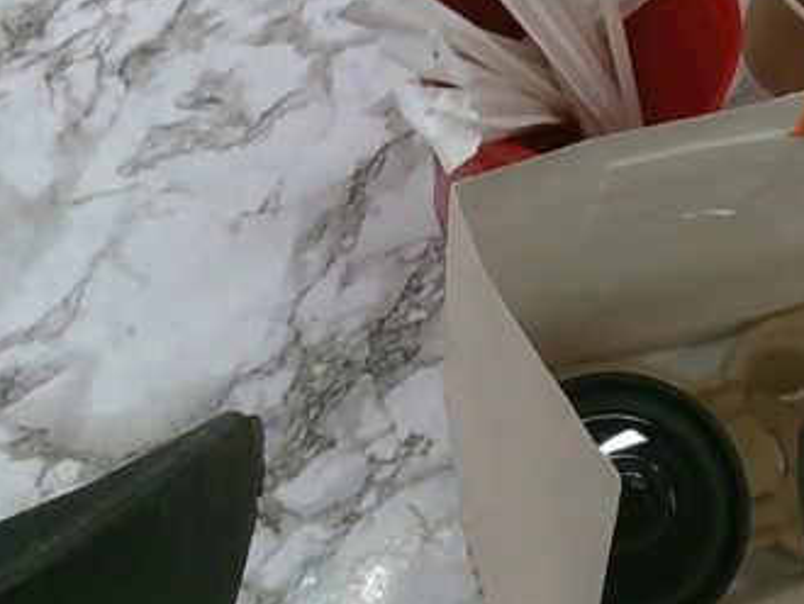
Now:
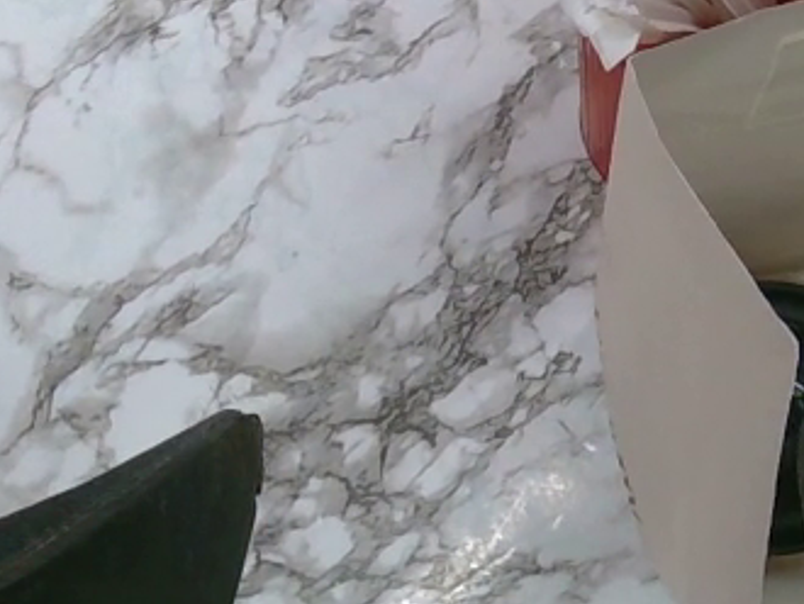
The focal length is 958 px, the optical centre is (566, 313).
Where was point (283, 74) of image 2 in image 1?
[124, 141]
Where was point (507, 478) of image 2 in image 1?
[355, 566]
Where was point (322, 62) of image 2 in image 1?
[166, 130]
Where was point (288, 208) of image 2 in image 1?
[125, 282]
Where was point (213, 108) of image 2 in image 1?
[44, 175]
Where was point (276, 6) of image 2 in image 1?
[118, 70]
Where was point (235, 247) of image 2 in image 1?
[65, 322]
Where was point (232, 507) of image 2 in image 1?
on the gripper
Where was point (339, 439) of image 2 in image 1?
hidden
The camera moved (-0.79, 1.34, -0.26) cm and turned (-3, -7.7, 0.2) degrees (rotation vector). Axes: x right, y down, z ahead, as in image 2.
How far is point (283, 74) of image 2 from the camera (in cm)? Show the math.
Match in image 1: (124, 141)
Lens distortion: small
Corrected for the turn = (124, 141) rotated by (3, 7.7, -0.2) degrees = (268, 100)
Parallax in y = 100 − 74 = 26 px
Pixels from centre = 100 − 313 = -213 px
Depth = (focal length × move down − pixels from centre × move ahead) / parallax = (958 × 1.34 − (-213) × (-0.26)) / 26 = (1283.72 − 55.38) / 26 = 1228.34 / 26 = 47.2 cm
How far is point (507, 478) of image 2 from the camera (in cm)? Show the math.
Match in image 1: (355, 566)
Lens distortion: small
Corrected for the turn = (355, 566) rotated by (3, 7.7, -0.2) degrees = (489, 509)
Parallax in y = 509 − 478 = 31 px
Pixels from centre = 509 − 313 = 196 px
Depth = (focal length × move down − pixels from centre × move ahead) / parallax = (958 × 1.34 − 196 × (-0.26)) / 31 = (1283.72 − (-50.96)) / 31 = 1334.68 / 31 = 43.1 cm
